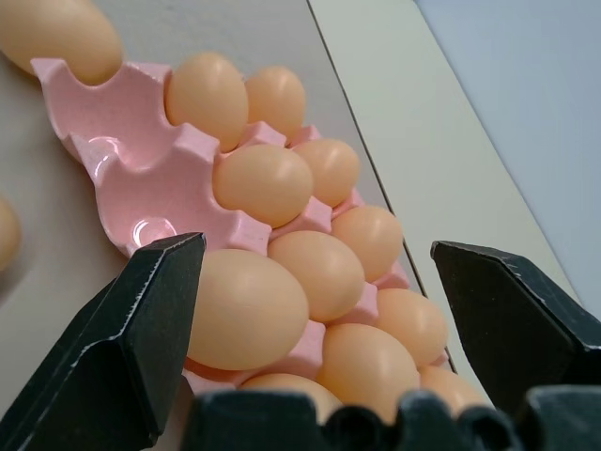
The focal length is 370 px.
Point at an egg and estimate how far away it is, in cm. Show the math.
Location: (246, 308)
Opposite edges: (242, 370), (261, 255)
Apparent span = √((261 - 242)² + (370 - 255)²) = 117 px
Physical span ≈ 3.6 cm
Distance from the camera = focal length · physical span / apparent span = 370 · 3.6 / 117 = 11.4 cm
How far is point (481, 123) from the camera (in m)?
0.590
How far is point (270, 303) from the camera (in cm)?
11.4
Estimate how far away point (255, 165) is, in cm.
15.7
